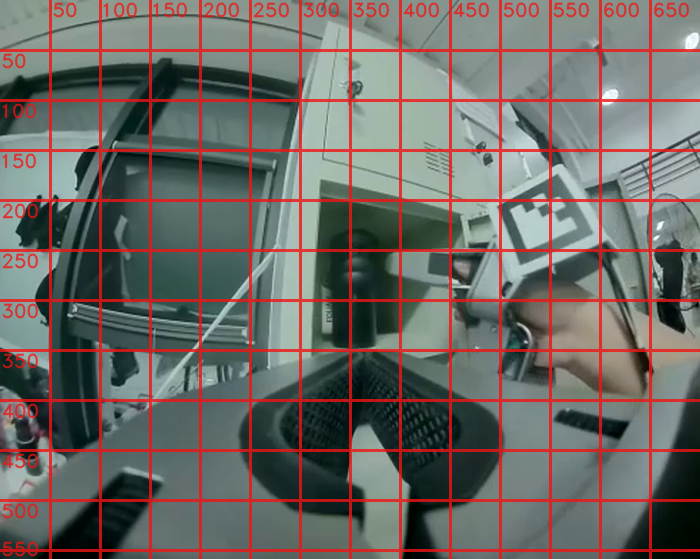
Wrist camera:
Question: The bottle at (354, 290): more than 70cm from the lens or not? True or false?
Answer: False.

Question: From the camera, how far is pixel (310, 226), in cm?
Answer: 23.7

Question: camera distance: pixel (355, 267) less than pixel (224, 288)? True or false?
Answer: True.

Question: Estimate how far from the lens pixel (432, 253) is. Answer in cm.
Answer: 18.3

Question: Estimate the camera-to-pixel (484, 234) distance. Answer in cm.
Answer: 32.3

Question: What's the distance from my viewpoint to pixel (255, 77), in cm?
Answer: 105.0

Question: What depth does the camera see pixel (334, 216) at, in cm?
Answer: 36.6

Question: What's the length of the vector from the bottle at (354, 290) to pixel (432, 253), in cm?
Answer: 18.1

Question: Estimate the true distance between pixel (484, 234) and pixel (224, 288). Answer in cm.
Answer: 111.9

